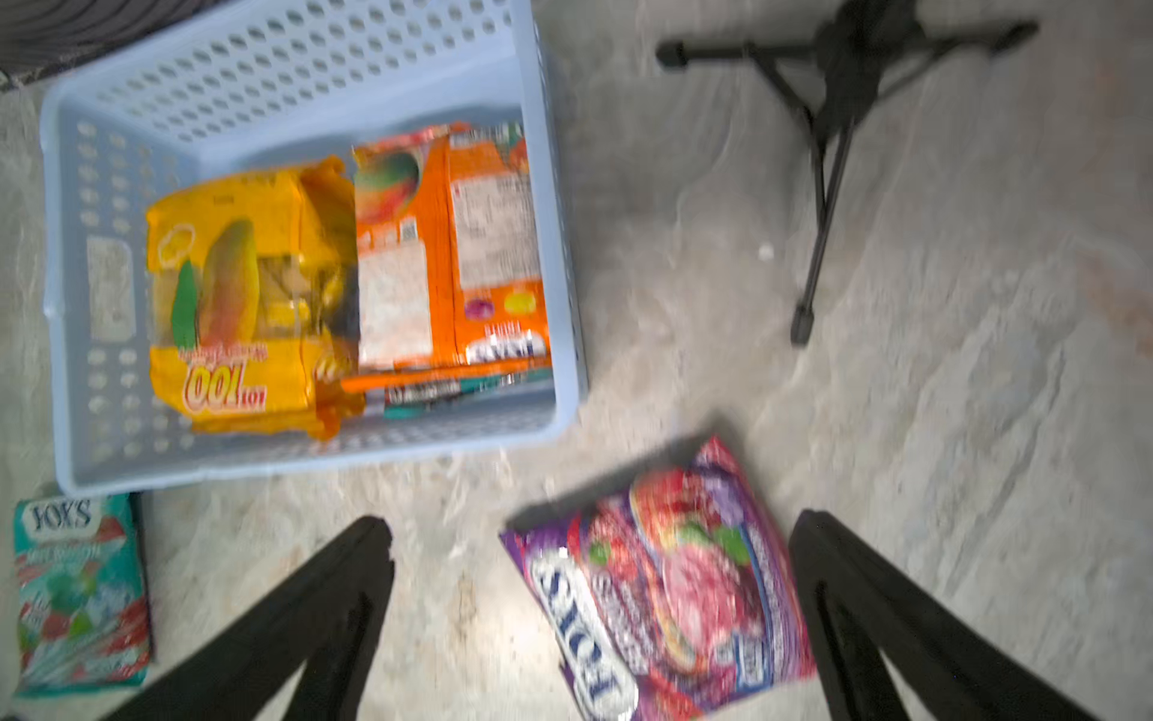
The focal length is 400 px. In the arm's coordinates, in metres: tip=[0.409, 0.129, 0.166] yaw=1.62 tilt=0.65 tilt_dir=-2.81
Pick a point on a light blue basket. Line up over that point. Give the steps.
Light blue basket: pixel (270, 83)
Spot straight below the gripper: (638, 495)
Error right in the picture ≈ -0.251 m
Error up in the picture ≈ 0.256 m
Picture right, in the arm's axes = (cos(yaw), sin(yaw)) = (cos(1.62), sin(1.62)) = (-0.049, 0.999)
Picture up, in the arm's axes = (-sin(yaw), cos(yaw)) = (-0.999, -0.049)
Move = error right · picture right + error up · picture up = -0.251 · (-0.049, 0.999) + 0.256 · (-0.999, -0.049) = (-0.243, -0.263) m
Goal = tip + move = (0.409, 0.129) + (-0.243, -0.263) = (0.166, -0.134) m
Length of the move = √((-0.243)² + (-0.263)²) = 0.358 m
Already lined up (within 0.02 m)? 0.358 ≥ 0.02, so no
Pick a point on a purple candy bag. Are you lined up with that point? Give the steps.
Purple candy bag: pixel (658, 577)
Spot straight below the gripper: (638, 495)
Error right in the picture ≈ 0.011 m
Error up in the picture ≈ -0.041 m
Picture right, in the arm's axes = (cos(yaw), sin(yaw)) = (cos(1.62), sin(1.62)) = (-0.049, 0.999)
Picture up, in the arm's axes = (-sin(yaw), cos(yaw)) = (-0.999, -0.049)
Move = error right · picture right + error up · picture up = 0.011 · (-0.049, 0.999) + (-0.041) · (-0.999, -0.049) = (0.040, 0.013) m
Goal = tip + move = (0.409, 0.129) + (0.040, 0.013) = (0.449, 0.142) m
Length of the move = √(0.040² + 0.013²) = 0.042 m
Lined up (within 0.02 m)? 0.042 ≥ 0.02, so no
